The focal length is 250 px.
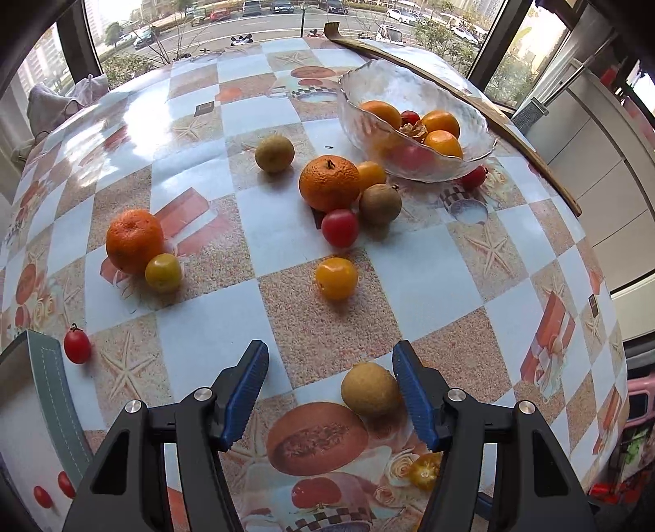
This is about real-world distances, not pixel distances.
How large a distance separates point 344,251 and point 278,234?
0.133 ft

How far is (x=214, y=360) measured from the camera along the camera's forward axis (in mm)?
118

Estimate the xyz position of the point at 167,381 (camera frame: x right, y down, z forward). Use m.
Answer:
(-0.089, 0.056, 0.110)

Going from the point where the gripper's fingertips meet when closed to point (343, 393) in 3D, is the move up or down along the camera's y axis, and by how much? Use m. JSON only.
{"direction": "down", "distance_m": 0.020}

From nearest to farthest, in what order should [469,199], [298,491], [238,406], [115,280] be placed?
[238,406], [298,491], [115,280], [469,199]

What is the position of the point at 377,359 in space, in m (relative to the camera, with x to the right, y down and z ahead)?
(0.025, 0.043, 0.129)

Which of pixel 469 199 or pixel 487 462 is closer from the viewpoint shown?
pixel 487 462

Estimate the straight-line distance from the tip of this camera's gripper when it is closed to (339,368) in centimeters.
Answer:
1.3

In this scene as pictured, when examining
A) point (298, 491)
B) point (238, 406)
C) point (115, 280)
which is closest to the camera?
point (238, 406)

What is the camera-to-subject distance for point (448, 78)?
267mm

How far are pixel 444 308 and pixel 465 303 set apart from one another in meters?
0.018

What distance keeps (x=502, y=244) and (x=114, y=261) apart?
268mm

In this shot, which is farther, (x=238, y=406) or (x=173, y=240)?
(x=173, y=240)

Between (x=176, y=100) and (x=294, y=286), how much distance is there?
0.847 feet

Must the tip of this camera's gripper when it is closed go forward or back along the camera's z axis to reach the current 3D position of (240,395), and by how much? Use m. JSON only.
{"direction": "back", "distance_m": 0.051}

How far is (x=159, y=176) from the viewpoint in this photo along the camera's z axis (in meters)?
0.152

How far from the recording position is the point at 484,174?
170 mm

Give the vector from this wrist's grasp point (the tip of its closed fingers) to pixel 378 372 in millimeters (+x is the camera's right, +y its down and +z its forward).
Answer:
(22, 8, -21)

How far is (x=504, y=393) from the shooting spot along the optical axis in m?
0.127

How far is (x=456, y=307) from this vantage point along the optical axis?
0.144 m

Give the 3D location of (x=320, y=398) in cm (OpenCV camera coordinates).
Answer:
(-0.5, 6.0, 11.9)

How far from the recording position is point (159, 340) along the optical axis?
116 mm

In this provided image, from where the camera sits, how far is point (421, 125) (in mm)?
163

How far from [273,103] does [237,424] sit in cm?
24.8

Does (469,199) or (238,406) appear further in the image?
(469,199)

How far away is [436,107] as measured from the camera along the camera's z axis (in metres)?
0.179

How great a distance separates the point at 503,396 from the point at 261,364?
0.154 meters
